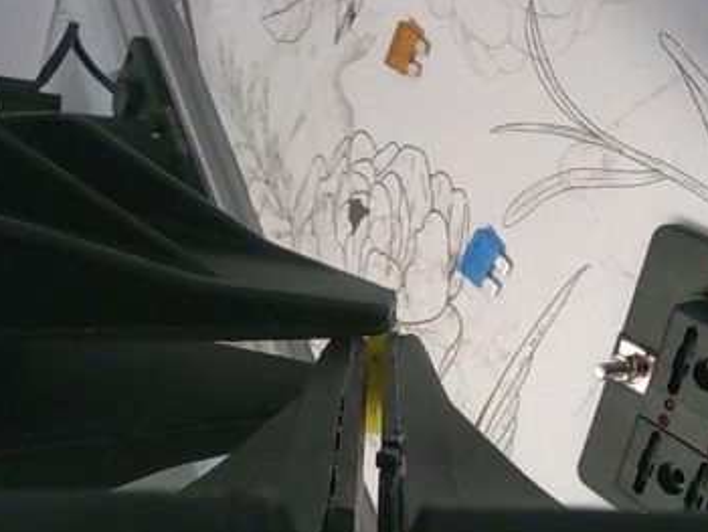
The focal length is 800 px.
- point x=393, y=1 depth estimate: 33 cm
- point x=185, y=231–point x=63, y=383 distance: 4 cm
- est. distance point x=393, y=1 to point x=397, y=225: 9 cm
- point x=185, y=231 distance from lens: 15 cm
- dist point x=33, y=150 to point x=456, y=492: 11 cm
